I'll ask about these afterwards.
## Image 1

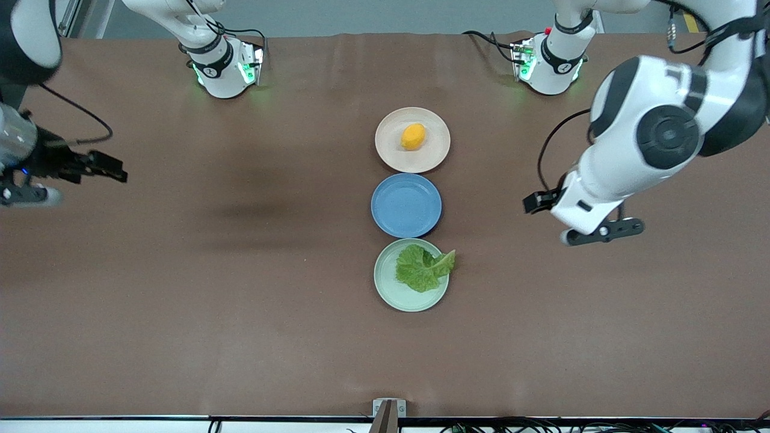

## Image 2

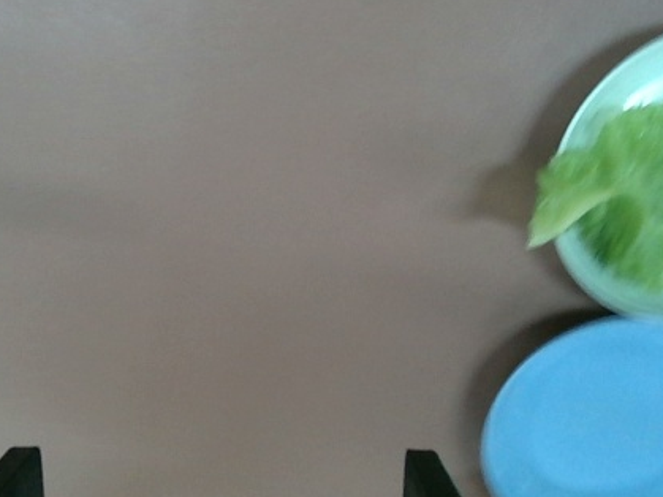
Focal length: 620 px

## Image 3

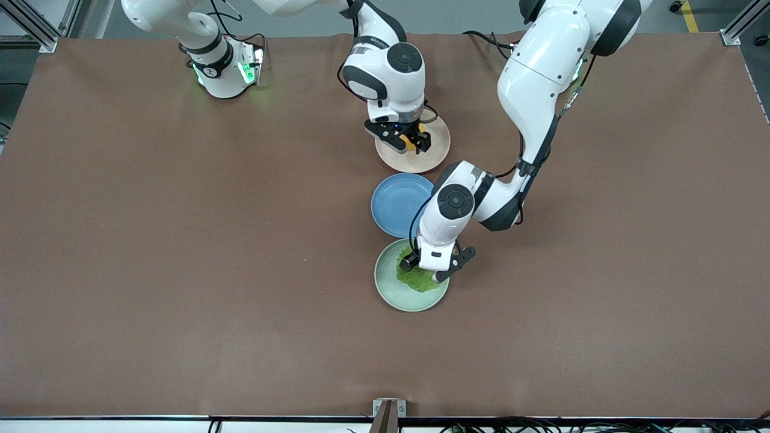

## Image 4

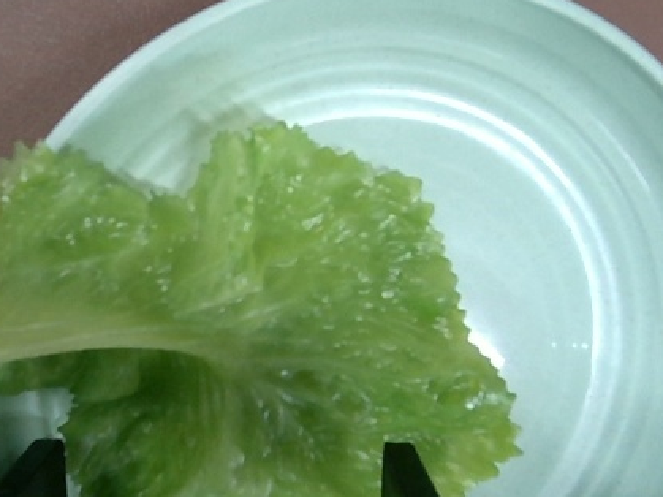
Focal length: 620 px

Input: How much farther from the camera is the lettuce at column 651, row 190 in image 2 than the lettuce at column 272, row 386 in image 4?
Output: 26.6 cm
